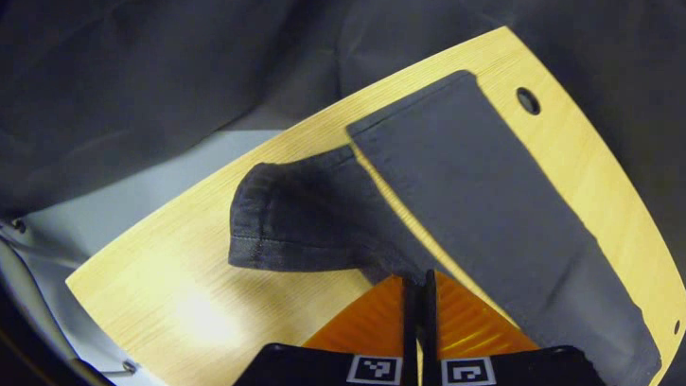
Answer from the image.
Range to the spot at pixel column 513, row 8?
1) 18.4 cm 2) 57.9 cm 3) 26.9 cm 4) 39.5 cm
4) 39.5 cm
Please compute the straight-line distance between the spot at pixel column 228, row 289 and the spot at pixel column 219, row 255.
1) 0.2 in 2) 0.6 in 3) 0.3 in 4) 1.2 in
4) 1.2 in
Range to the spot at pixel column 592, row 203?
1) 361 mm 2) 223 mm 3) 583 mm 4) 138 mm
1) 361 mm
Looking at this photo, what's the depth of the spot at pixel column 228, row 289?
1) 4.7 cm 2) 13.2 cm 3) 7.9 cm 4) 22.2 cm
4) 22.2 cm
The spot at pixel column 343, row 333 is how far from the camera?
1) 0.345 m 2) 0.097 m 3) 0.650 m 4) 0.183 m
2) 0.097 m
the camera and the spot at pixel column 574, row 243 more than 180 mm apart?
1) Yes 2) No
1) Yes
